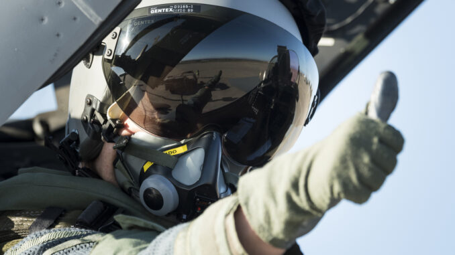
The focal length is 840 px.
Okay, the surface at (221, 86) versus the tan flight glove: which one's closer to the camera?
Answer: tan flight glove
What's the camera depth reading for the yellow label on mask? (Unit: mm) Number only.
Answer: 932
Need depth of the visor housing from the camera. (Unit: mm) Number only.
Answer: 929
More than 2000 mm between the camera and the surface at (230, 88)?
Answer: No.
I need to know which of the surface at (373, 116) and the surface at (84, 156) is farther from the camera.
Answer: surface at (84, 156)
